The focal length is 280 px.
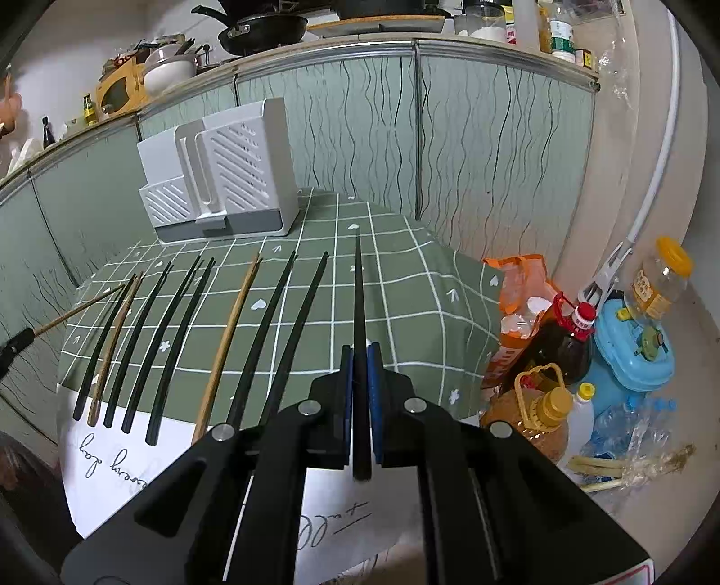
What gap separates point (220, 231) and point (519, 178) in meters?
0.63

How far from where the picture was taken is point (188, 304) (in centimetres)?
26.5

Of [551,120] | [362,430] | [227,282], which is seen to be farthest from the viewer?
[551,120]

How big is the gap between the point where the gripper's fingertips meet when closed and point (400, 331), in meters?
0.10

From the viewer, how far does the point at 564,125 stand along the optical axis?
0.42 m

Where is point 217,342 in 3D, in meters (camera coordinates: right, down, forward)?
(-0.127, 0.050, 0.226)

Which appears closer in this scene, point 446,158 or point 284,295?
point 284,295

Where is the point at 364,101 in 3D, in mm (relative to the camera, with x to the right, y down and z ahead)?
(16, -416, 517)

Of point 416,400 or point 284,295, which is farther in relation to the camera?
point 284,295

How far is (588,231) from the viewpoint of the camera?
0.49 metres

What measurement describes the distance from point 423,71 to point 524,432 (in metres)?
0.67

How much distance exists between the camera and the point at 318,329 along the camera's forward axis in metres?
0.24

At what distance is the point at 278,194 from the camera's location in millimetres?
326

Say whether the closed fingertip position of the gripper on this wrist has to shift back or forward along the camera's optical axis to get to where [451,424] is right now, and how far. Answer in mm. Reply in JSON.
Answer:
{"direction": "back", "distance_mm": 58}

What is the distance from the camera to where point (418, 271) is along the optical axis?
28.1 centimetres

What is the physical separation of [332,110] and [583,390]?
0.78 meters

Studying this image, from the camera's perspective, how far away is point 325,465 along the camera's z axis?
67 mm

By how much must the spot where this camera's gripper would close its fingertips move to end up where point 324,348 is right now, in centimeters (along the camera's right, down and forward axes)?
(-2.8, 1.3, 9.2)

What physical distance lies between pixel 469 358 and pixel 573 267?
58.7cm

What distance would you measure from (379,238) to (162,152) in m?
0.34

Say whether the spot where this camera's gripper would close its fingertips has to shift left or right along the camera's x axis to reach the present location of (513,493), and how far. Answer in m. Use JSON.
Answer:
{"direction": "right", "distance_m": 0.035}

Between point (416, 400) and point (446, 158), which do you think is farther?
point (446, 158)

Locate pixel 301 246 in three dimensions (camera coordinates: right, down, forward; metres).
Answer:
(-0.070, -0.052, 0.341)

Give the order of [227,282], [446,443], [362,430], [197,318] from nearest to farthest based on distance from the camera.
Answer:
[446,443], [362,430], [197,318], [227,282]

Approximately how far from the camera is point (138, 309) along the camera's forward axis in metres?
0.26

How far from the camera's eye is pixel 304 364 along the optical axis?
21.0 centimetres

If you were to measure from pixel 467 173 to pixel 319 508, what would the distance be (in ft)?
2.14
